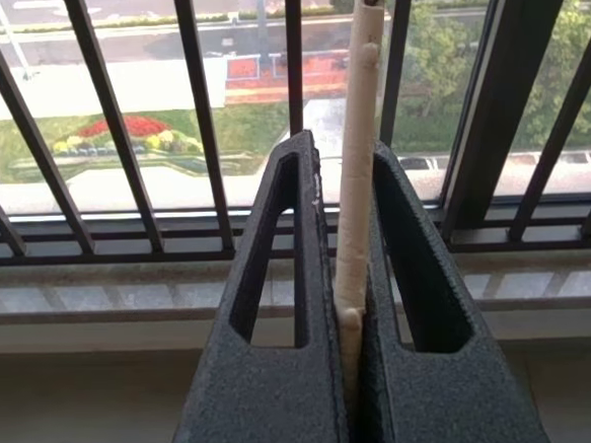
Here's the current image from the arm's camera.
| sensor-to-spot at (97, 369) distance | 1.4 meters. |
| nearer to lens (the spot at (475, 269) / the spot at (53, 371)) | The spot at (475, 269). |
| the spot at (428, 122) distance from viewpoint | 1.0 meters. |
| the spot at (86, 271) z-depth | 1.3 meters. |
